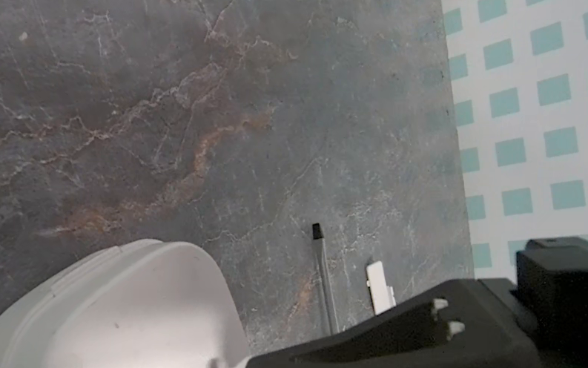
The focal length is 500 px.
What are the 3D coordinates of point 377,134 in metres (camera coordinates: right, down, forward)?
(0.061, -0.036, 0.458)

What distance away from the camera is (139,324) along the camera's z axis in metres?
0.149

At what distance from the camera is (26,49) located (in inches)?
6.31

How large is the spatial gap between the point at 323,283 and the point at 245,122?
0.363 feet

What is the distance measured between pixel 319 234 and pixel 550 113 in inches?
20.02

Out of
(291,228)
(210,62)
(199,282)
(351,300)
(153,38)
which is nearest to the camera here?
(199,282)

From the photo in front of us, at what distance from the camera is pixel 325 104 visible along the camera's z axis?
37.5cm

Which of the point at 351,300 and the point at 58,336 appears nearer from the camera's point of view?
the point at 58,336

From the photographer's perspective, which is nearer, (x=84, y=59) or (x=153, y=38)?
(x=84, y=59)

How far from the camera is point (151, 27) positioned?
22.2cm

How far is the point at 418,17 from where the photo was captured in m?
0.623

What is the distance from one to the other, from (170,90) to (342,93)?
198 mm

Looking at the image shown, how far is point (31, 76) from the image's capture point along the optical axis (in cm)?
16.1

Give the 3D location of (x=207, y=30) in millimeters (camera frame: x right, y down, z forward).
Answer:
(-46, -73, 261)

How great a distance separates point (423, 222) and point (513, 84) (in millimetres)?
307

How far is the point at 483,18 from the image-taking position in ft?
2.577

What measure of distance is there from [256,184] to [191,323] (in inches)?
4.71

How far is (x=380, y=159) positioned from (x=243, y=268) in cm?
22.3

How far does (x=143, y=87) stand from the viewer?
0.211 m

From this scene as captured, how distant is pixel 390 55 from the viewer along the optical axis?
0.518 meters

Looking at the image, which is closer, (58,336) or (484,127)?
(58,336)

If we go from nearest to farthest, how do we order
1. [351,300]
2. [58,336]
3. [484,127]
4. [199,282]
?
1. [58,336]
2. [199,282]
3. [351,300]
4. [484,127]

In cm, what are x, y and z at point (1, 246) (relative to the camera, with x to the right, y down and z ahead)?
(-9.1, 1.8, 13.9)
